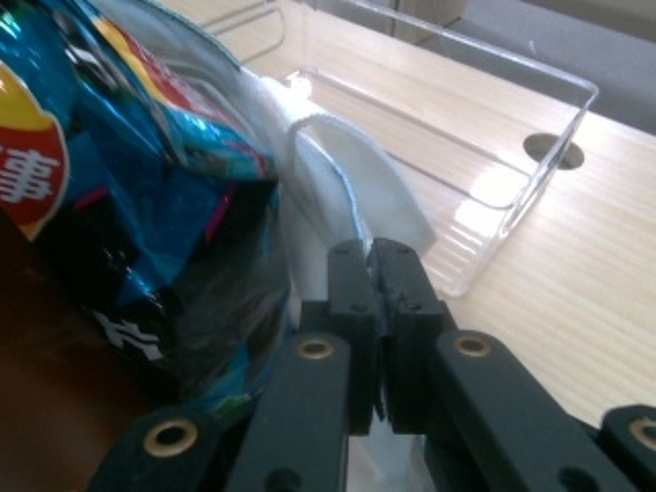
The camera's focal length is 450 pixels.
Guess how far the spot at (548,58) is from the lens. About 1.738m.
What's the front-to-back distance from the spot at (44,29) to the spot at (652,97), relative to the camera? About 1.483m.
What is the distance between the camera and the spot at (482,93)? About 0.427m.
